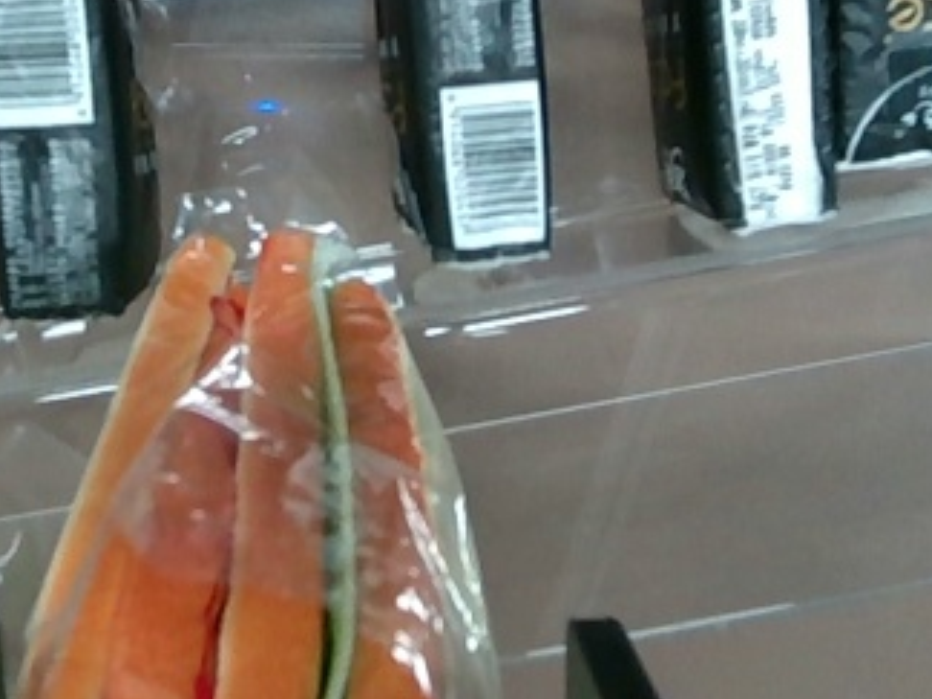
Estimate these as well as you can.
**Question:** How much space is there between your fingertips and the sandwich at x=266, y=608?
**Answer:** 22 mm, roughly.

